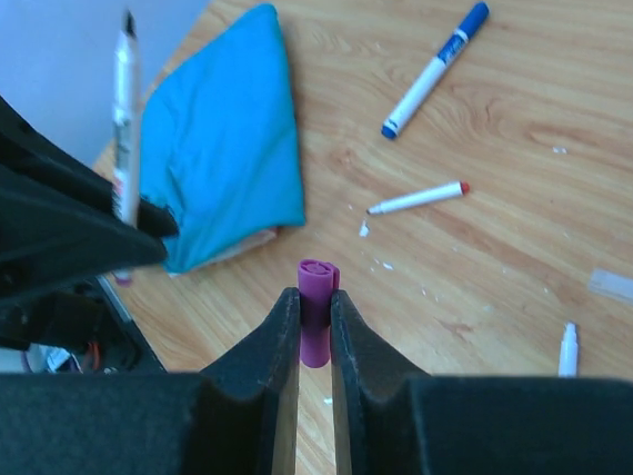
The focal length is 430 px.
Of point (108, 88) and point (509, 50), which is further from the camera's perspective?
point (108, 88)

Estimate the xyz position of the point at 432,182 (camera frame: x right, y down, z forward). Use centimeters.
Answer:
(9.6, -4.5, 35.5)

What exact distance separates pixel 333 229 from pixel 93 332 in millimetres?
304

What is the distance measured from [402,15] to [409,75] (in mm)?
82

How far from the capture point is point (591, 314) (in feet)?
0.866

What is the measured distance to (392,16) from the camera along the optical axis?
1.480 ft

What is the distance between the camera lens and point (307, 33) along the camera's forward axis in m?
0.515

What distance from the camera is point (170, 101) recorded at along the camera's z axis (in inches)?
21.32

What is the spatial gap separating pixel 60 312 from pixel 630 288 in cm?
50.0

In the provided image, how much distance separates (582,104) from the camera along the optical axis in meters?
0.315

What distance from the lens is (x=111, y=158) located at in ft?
2.118

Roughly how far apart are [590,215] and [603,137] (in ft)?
0.196

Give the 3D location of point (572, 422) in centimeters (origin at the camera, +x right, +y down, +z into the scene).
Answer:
(1.9, 1.4, 3.1)

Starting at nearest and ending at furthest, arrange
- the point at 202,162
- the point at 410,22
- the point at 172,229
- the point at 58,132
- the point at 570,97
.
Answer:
1. the point at 172,229
2. the point at 570,97
3. the point at 410,22
4. the point at 202,162
5. the point at 58,132

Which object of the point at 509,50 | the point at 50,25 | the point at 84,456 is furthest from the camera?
the point at 50,25

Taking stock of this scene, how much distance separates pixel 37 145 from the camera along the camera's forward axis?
0.200 metres

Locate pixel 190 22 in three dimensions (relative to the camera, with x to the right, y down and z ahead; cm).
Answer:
(-20.7, -35.3, 71.0)

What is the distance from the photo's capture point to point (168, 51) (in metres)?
0.709

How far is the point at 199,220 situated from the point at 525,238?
1.000ft

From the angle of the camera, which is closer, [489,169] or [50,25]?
[489,169]

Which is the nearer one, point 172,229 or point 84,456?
point 84,456

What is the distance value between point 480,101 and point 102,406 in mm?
383

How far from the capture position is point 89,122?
69.0cm
